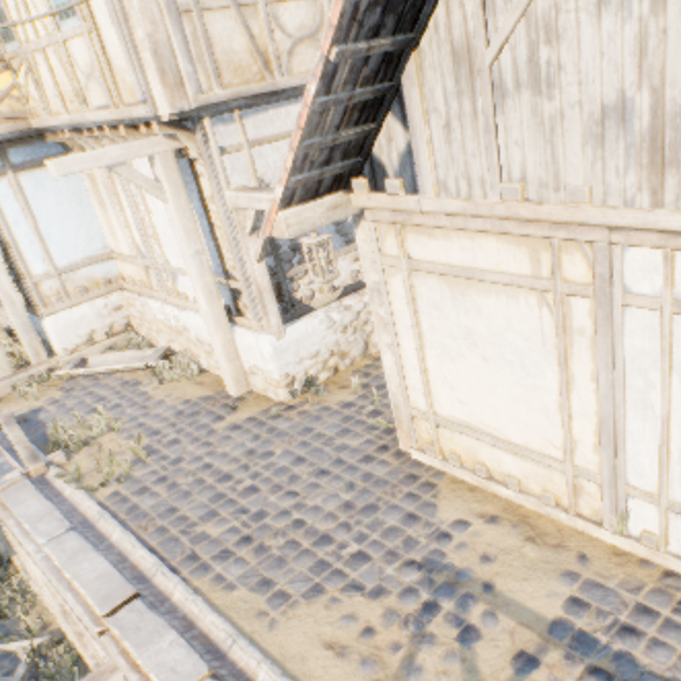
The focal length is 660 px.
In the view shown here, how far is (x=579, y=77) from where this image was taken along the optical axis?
4244mm

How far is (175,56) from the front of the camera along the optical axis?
8.15 meters

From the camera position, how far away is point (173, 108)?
27.0 feet

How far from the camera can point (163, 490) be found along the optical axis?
831 cm

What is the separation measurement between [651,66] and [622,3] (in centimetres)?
40

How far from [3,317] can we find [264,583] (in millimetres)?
9764

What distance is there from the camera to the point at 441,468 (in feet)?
24.0

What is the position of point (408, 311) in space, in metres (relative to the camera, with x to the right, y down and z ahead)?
(0.73, -0.27, 6.75)

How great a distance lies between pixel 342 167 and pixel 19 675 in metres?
9.21

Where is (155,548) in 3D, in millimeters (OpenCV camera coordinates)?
(-1942, 2270, 7272)

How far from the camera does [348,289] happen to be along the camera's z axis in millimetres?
10453

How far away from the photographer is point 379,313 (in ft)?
23.5

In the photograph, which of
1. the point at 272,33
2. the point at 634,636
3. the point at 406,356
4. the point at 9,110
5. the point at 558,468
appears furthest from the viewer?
the point at 9,110

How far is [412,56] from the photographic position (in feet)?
17.2

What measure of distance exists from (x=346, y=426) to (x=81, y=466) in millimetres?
3660

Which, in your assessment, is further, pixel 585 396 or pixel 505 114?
pixel 585 396

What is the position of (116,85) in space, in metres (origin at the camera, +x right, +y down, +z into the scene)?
(-2.61, -3.03, 8.71)

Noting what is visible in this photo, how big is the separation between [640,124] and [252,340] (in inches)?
263

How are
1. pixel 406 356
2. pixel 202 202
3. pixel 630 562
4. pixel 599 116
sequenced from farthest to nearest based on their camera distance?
pixel 202 202 → pixel 406 356 → pixel 630 562 → pixel 599 116

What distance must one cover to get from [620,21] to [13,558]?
42.4 ft

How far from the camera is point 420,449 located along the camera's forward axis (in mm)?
7574

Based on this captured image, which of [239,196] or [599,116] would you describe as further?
[239,196]

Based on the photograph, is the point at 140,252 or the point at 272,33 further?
the point at 140,252
